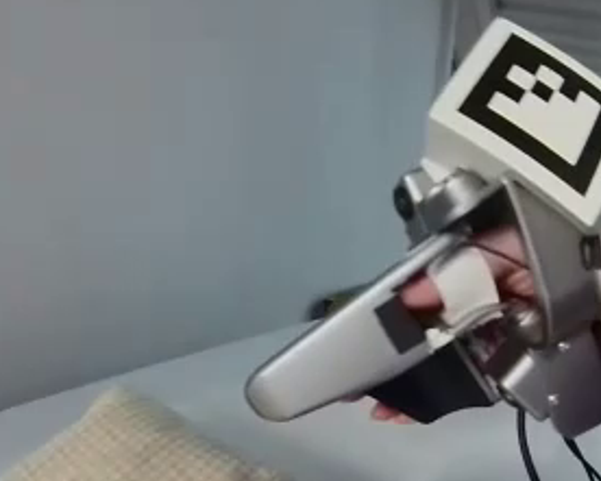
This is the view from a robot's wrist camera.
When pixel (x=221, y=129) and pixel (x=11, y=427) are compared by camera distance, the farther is pixel (x=221, y=129).
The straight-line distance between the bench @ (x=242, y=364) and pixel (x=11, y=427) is 24.4 cm.
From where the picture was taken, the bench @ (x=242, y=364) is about 35.5 cm away.
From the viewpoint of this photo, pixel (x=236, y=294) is 58.6 cm away.
